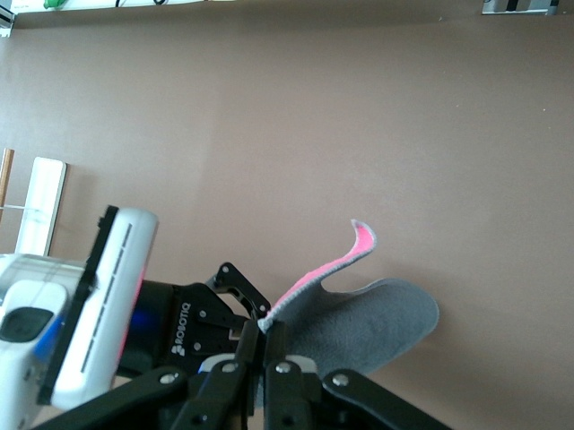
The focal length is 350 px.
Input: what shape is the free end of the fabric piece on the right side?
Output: Rounded, like a tongue
Input: the spot at (228,318) or the spot at (99,356) nearer to camera
Answer in a sentence.
Output: The spot at (99,356) is in front.
Input: The point @ (369,322) or the spot at (182,184): which one is nearer the camera? Answer in a sentence.
Output: The nearer one is the point @ (369,322).
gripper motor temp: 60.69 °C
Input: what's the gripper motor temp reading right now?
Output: The gripper motor temp reads 60.69 °C.
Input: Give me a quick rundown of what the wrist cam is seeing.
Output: A black Robotiq gripper with a white and grey device mounted beside it is in the lower part of the view, in front of a plain brownish surface. A soft grey fabric item with a pink inner side is at the gripper. A white rectangular object and a wooden rod are at the left edge, with bits of other items along the top.
